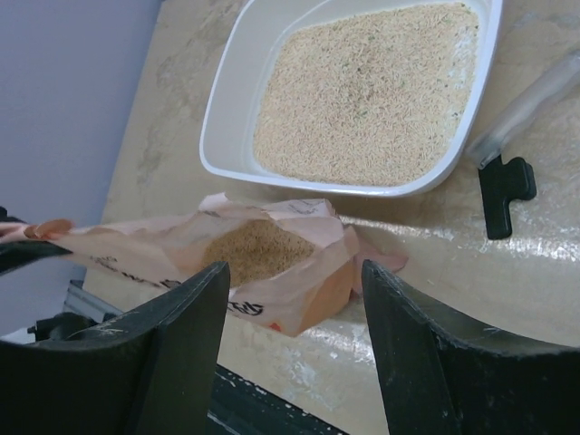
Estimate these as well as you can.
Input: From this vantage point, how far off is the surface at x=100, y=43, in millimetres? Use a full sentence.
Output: The distance between the lens and the surface at x=100, y=43 is 790 millimetres.
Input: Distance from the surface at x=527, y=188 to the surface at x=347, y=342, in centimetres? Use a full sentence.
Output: The estimated distance from the surface at x=527, y=188 to the surface at x=347, y=342 is 24 centimetres.
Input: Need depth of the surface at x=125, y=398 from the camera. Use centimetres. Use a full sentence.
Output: Seen from the camera, the surface at x=125, y=398 lies at a depth of 6 centimetres.
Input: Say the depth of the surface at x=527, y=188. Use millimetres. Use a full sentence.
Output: In camera coordinates, the surface at x=527, y=188 has a depth of 310 millimetres.
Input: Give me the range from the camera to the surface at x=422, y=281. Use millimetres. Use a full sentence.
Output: The camera is separated from the surface at x=422, y=281 by 362 millimetres.
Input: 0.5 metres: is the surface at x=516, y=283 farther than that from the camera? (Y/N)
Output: N
